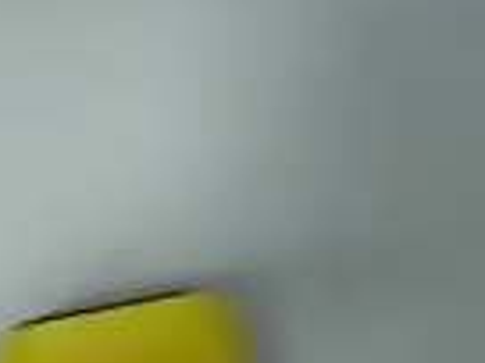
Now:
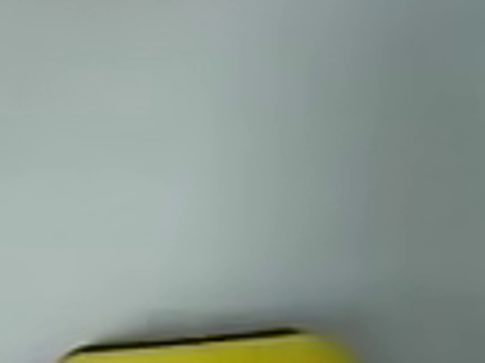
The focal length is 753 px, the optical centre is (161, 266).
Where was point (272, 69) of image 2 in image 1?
[158, 72]
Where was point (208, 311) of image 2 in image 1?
[125, 278]
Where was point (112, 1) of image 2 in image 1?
[20, 30]
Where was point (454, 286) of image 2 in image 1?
[330, 235]
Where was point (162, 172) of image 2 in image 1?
[75, 169]
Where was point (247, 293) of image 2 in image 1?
[156, 260]
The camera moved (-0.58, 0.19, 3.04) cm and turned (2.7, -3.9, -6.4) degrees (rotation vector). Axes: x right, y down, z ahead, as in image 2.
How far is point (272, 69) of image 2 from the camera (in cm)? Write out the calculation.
Match in image 1: (158, 72)
Lens distortion: too large to triangulate
Depth ≈ 13.8 cm
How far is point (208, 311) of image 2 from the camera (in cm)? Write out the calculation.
Match in image 1: (125, 278)
Lens distortion: small
Corrected for the turn = (125, 278) rotated by (-2.7, 3.9, 6.4) degrees = (173, 312)
Disparity in x = 173 − 208 = -35 px
Pixels from centre = 173 − 161 = 12 px
Depth = (focal length × move right − pixels from centre × move ahead) / disparity = (753 × (-0.58) − 12 × 3.04) / (-35) = (-436.74 − 36.48) / (-35) = -473.22 / (-35) = 13.5 cm
